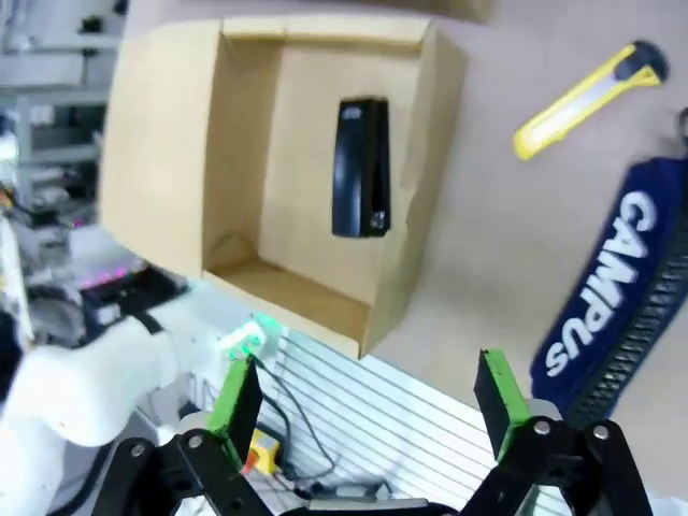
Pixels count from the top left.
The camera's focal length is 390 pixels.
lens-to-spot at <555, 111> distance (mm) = 245
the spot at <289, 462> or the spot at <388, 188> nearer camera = spot at <388, 188>
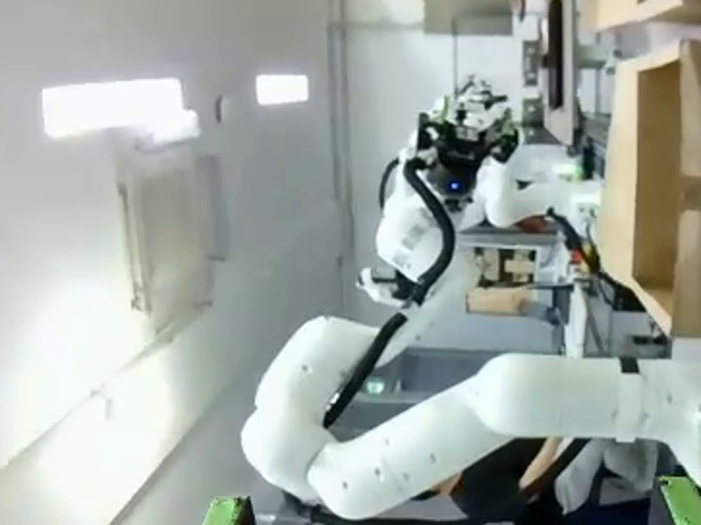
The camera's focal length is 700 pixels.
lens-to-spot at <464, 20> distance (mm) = 4828
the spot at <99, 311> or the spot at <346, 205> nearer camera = spot at <99, 311>
